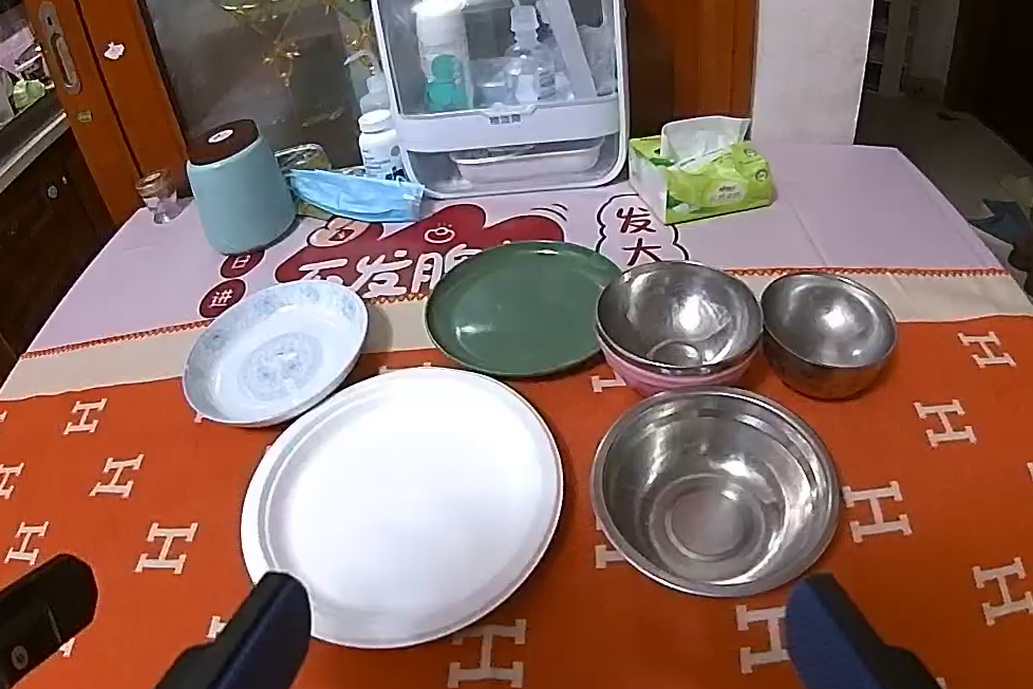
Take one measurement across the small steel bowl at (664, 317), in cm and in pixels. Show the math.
Physical size ≈ 12.1 cm
Opposite edges: (596, 319), (762, 319)
Size in the image = 762 - 596 = 166 px
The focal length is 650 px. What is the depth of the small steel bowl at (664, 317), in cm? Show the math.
Distance from the camera = focal length * physical size / size in the image = 650 * 12.1 / 166 = 47.4 cm
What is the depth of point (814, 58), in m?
0.69
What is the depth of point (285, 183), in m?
0.69
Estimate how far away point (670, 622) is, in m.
0.37
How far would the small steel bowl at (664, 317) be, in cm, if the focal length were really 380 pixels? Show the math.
Distance from the camera = focal length * physical size / size in the image = 380 * 12.1 / 166 = 27.7 cm
